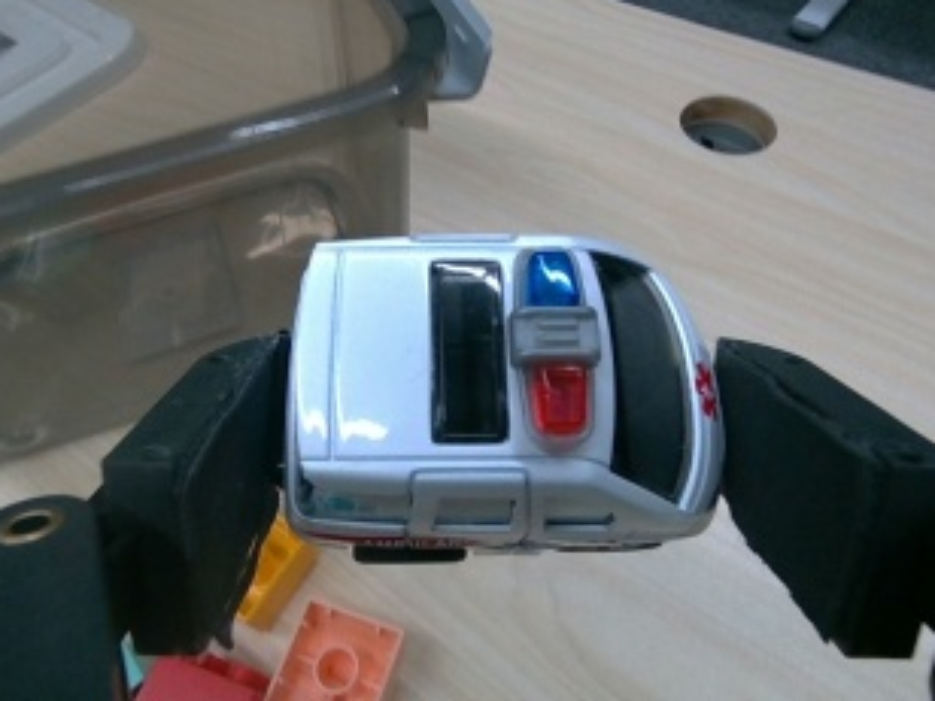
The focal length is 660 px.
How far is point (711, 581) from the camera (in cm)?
22.0
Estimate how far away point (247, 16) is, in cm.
43.3
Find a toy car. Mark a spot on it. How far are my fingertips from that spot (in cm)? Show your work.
Where the fingertips would meet: pixel (491, 374), depth: about 11.2 cm
Toy car: pixel (505, 411), depth: about 7.9 cm
Ahead = object depth - fingertip depth = 7.9 - 11.2 = -3.3 cm
Right of the fingertips: about -0.1 cm
Down from the fingertips: about 0.2 cm
Total distance = sqrt(ahead^2 + right^2 + down^2) = sqrt((-3.3)^2 + (-0.1)^2 + 0.2^2) = 3.3 cm
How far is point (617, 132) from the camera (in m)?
0.353
